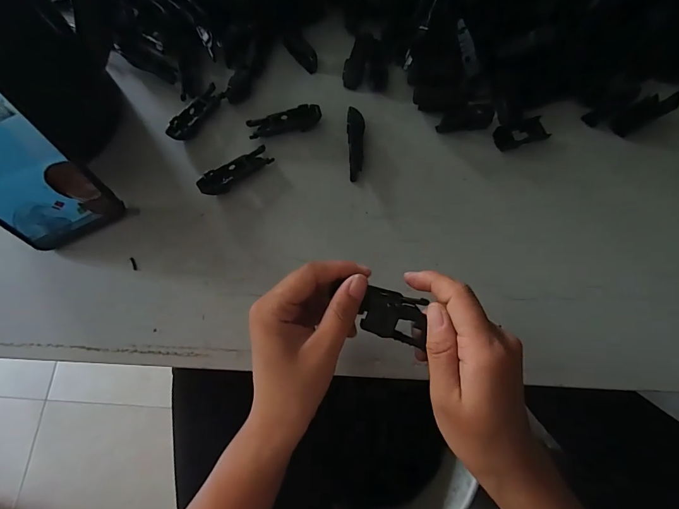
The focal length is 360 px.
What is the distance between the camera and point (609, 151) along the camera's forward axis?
36.4cm

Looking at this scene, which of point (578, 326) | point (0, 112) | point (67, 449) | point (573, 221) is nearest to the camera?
point (0, 112)

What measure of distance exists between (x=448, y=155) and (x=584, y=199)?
14.0 cm

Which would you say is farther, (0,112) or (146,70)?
(146,70)

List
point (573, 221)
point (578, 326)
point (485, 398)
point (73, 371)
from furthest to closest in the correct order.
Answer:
point (73, 371) → point (573, 221) → point (578, 326) → point (485, 398)

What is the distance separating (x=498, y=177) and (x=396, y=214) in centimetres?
11.1

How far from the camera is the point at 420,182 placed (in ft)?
1.169

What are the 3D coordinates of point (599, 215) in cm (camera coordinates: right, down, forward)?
(25.3, -3.8, 34.8)

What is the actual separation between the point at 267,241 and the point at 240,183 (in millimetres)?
66

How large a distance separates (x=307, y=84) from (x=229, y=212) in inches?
6.35

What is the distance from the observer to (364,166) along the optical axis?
0.352m

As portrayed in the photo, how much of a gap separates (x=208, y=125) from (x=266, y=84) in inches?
3.07

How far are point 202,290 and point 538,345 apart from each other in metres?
0.297

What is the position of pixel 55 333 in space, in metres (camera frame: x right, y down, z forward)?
(-0.241, 0.067, 0.307)

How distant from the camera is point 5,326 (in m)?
0.309

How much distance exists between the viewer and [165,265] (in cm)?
32.4

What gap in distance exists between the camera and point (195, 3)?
35.0 centimetres

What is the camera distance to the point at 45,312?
312mm

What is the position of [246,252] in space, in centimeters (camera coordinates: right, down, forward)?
(-8.5, -0.2, 32.7)

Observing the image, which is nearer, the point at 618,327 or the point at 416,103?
the point at 618,327

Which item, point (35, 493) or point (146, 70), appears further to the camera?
point (35, 493)

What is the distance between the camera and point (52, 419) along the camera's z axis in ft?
2.567

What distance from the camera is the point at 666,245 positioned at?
1.123ft
